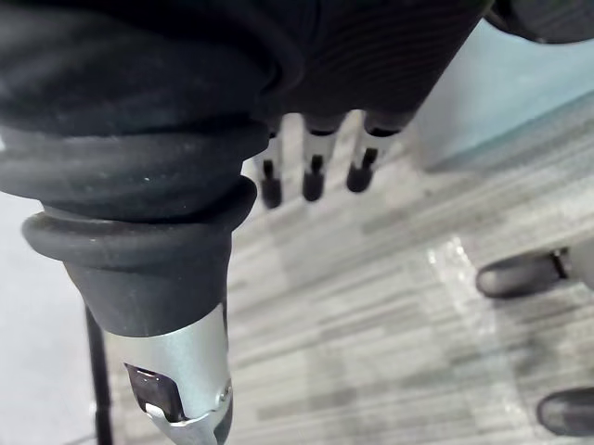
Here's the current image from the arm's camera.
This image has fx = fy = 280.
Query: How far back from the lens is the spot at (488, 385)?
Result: ~20.9 in
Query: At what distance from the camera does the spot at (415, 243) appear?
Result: ~24.7 in
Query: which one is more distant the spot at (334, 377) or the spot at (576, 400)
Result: the spot at (334, 377)
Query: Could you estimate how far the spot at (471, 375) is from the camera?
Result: ~21.5 in
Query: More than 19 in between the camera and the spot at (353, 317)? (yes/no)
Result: yes
